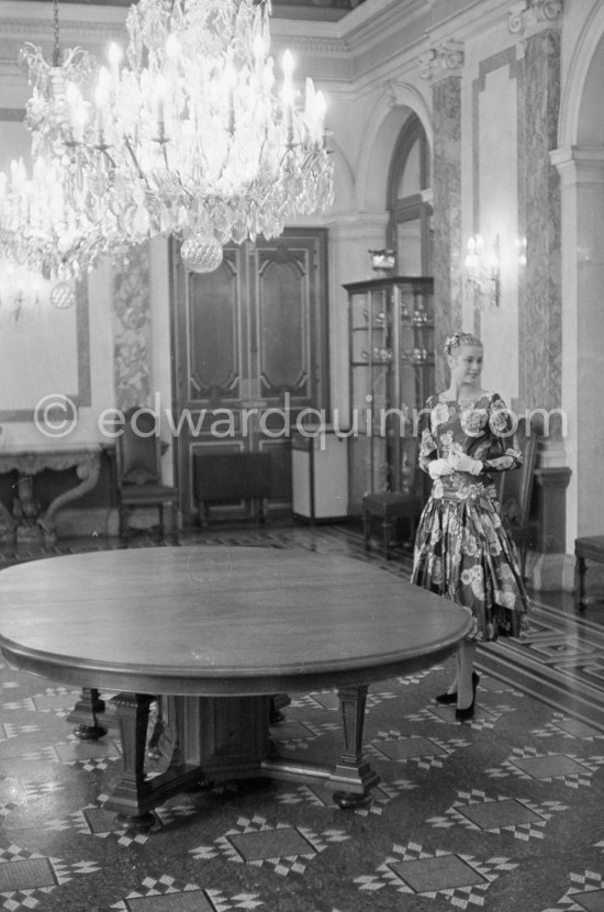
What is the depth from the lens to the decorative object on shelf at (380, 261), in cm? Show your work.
Edge pixels: (370, 261), (396, 261)
True size across the line of sight ≈ 22.2 cm
Size in pixels = 396 - 370 = 26 px
Focal length ≈ 1250 px
Depth = focal length × true size / size in pixels = 1250 × 22.2 / 26 = 1067.3 cm
